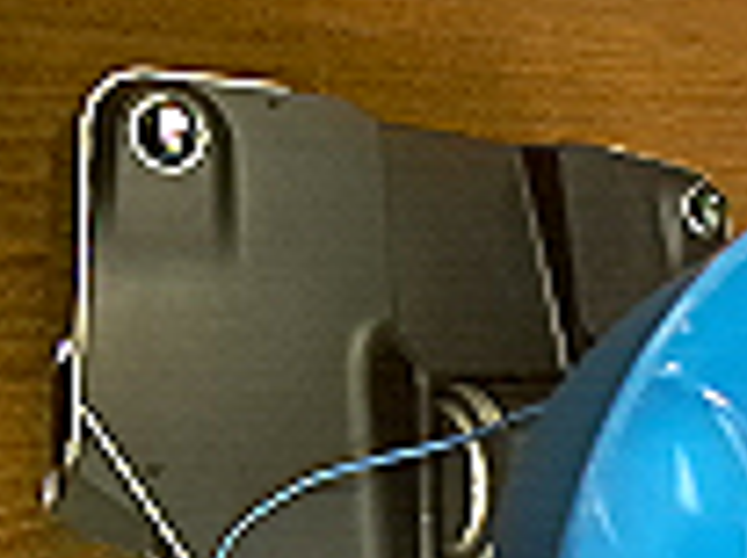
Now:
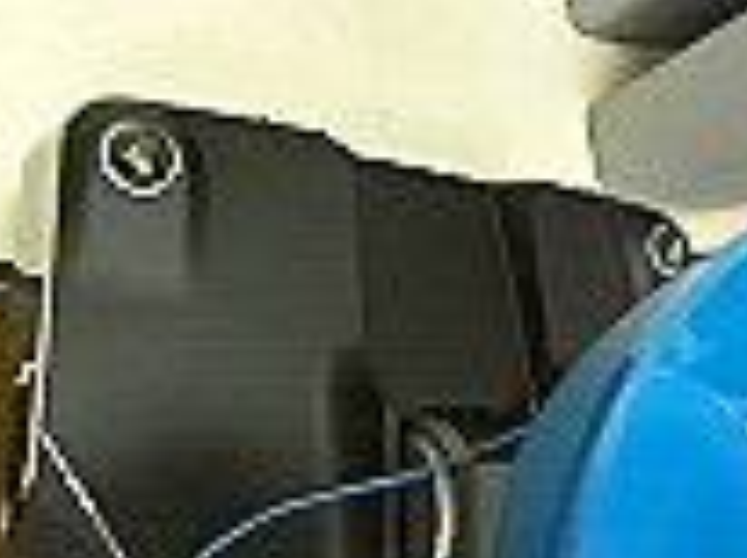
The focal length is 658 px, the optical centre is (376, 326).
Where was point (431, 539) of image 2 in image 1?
[467, 504]
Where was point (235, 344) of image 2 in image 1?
[267, 318]
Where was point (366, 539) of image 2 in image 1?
[400, 507]
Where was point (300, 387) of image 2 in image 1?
[332, 360]
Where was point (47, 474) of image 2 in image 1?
[90, 451]
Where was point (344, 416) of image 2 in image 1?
[376, 387]
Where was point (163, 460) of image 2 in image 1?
[201, 433]
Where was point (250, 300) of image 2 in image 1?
[280, 274]
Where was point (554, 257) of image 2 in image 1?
[585, 222]
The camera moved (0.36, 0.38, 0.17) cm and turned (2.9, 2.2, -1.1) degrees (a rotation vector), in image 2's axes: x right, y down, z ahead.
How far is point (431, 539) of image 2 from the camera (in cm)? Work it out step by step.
Match in image 1: (467, 504)
Lens distortion: small
Without the rotation = (467, 504) rotated by (-2.9, -2.2, 1.1) degrees = (439, 541)
Disparity in x = 439 - 431 = 8 px, too small to triangulate
Depth ≈ 41.5 cm
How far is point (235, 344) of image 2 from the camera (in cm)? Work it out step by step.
Match in image 1: (267, 318)
Lens distortion: small
Without the rotation = (267, 318) rotated by (-2.9, -2.2, 1.1) degrees = (241, 349)
Disparity in x = 241 - 235 = 6 px, too small to triangulate
Depth ≈ 46.4 cm
